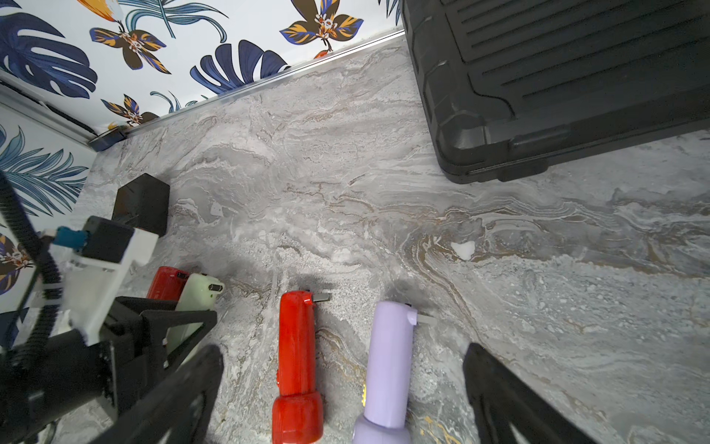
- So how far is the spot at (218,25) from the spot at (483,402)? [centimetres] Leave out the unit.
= 56.7
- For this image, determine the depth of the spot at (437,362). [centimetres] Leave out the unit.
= 22.3
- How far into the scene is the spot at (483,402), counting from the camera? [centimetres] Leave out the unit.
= 8.4
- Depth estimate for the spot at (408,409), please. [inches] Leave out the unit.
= 8.7
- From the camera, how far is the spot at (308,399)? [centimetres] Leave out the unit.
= 23.1
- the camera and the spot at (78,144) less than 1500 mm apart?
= yes
